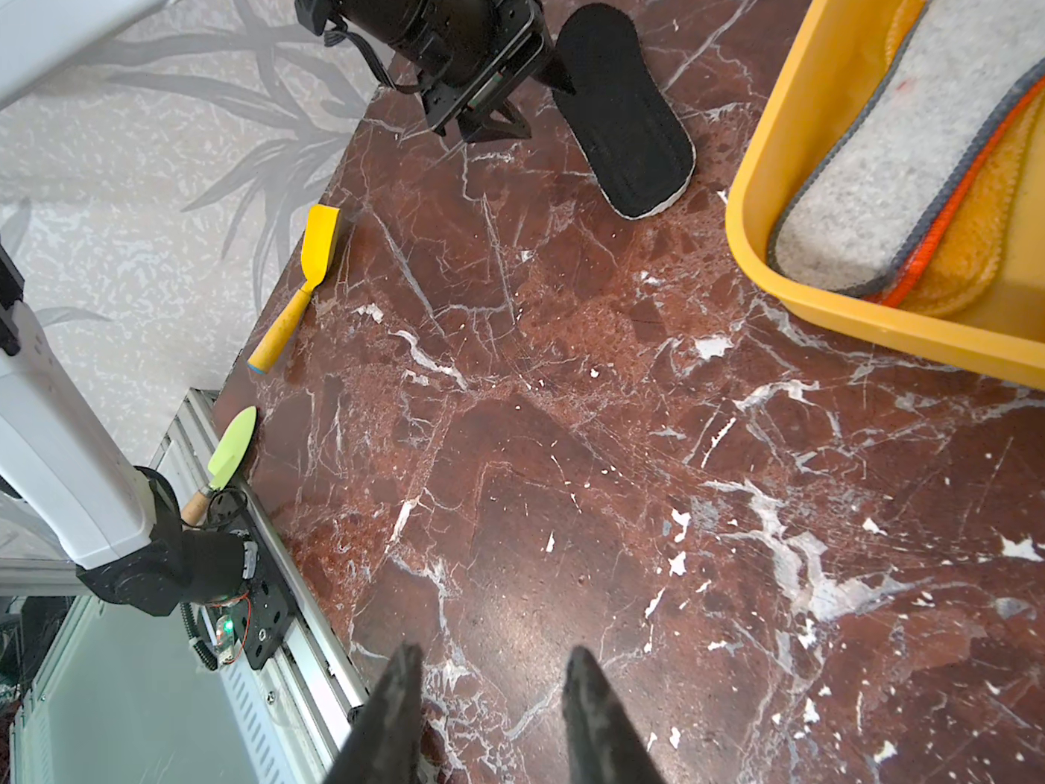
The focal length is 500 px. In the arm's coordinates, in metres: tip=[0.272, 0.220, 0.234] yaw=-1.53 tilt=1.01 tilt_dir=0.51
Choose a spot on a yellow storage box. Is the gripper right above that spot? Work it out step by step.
Yellow storage box: pixel (948, 349)
Spot straight below the gripper: (738, 631)
Offset right in the image ≈ 0.105 m
Offset up in the image ≈ 0.098 m
Image right, in the arm's axes = (cos(yaw), sin(yaw)) = (cos(-1.53), sin(-1.53)) = (0.041, -0.999)
Image up, in the arm's axes = (-sin(yaw), cos(yaw)) = (0.999, 0.041)
Move = offset right · image right + offset up · image up = 0.105 · (0.041, -0.999) + 0.098 · (0.999, 0.041) = (0.102, -0.101) m
Target = tip + move = (0.272, 0.220) + (0.102, -0.101) = (0.374, 0.119) m
Distance to move = √(0.102² + (-0.101)²) = 0.144 m
Lined up (within 0.02 m)? 0.144 ≥ 0.02, so no
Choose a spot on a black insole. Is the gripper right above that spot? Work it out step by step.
Black insole: pixel (629, 117)
Spot straight below the gripper: (738, 631)
Offset right in the image ≈ -0.016 m
Offset up in the image ≈ 0.335 m
Image right, in the arm's axes = (cos(yaw), sin(yaw)) = (cos(-1.53), sin(-1.53)) = (0.041, -0.999)
Image up, in the arm's axes = (-sin(yaw), cos(yaw)) = (0.999, 0.041)
Move = offset right · image right + offset up · image up = -0.016 · (0.041, -0.999) + 0.335 · (0.999, 0.041) = (0.334, 0.030) m
Target = tip + move = (0.272, 0.220) + (0.334, 0.030) = (0.606, 0.250) m
Distance to move = √(0.334² + 0.030²) = 0.335 m
Lined up (within 0.02 m)? 0.335 ≥ 0.02, so no
